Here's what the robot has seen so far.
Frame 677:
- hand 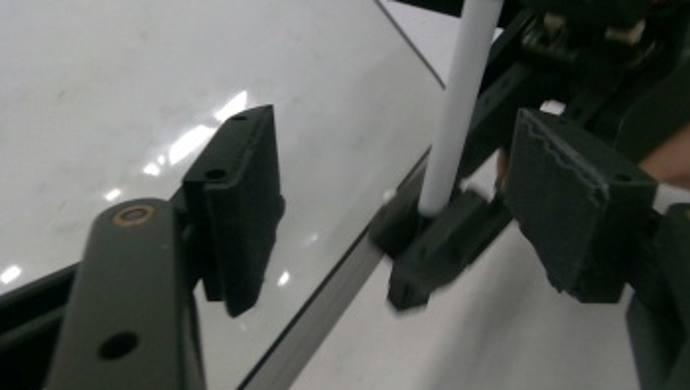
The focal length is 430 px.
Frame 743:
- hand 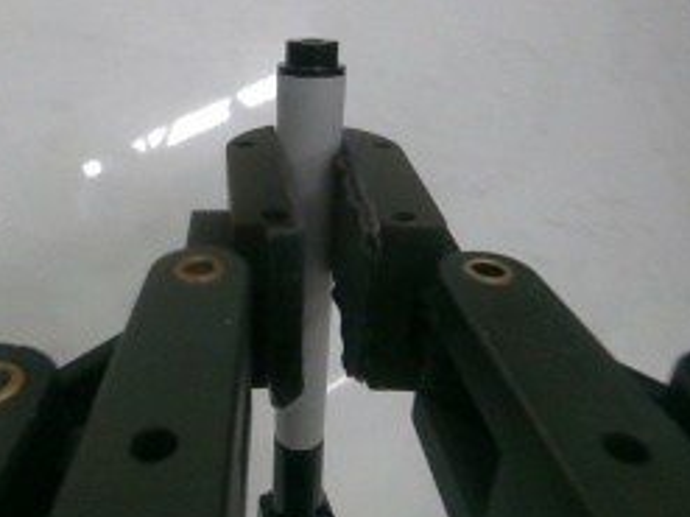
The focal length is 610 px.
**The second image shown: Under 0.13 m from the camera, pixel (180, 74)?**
No

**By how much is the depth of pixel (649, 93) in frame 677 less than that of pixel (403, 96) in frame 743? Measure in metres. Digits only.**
0.104

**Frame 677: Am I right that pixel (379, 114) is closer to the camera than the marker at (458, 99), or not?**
No

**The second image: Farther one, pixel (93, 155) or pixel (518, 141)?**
pixel (518, 141)

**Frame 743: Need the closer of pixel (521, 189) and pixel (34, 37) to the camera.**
pixel (34, 37)

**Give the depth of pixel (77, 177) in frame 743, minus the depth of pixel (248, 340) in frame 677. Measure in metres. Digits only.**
-0.041

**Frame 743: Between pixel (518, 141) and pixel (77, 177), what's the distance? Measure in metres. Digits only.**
0.181

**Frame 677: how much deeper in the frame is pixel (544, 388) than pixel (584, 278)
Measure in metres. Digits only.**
0.139

